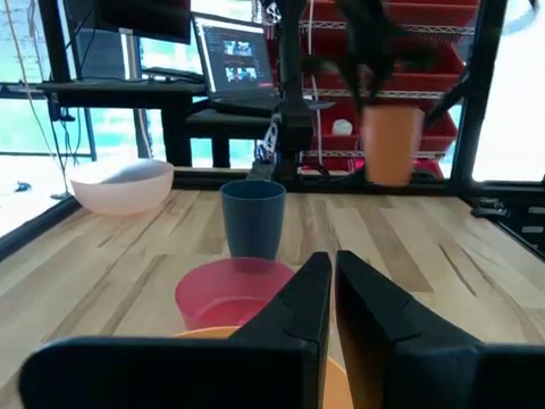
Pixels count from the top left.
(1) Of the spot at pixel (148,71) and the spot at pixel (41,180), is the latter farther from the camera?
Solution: yes
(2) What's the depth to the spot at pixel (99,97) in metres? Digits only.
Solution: 1.17
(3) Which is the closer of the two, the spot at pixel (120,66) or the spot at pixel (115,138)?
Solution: spot at pixel (120,66)
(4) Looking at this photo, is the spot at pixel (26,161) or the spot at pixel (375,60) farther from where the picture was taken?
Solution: spot at pixel (26,161)
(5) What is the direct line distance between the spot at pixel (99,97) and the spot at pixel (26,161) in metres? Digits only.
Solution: 2.86
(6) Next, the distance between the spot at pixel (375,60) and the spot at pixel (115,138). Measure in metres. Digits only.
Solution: 3.46
